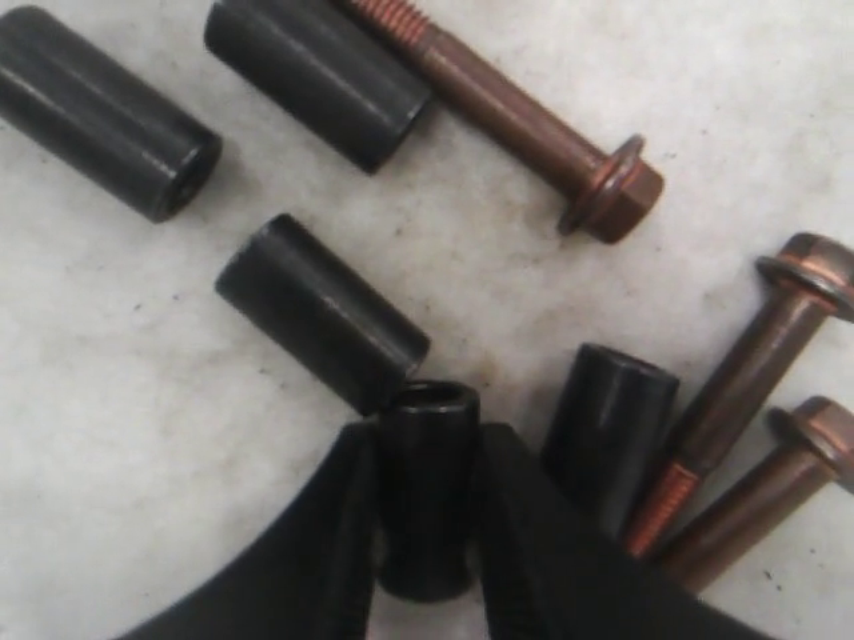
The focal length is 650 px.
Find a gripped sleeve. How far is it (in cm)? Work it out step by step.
Location: (429, 500)
Edge pixels: (428, 380), (428, 602)
Apparent size = 602 - 380 = 222 px
Actual size ≈ 3.6 cm
Distance = focal length · actual size / apparent size = 650 · 3.6 / 222 = 10.5 cm
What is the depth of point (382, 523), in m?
0.11
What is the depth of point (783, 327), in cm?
11.1
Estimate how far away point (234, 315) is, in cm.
11.5
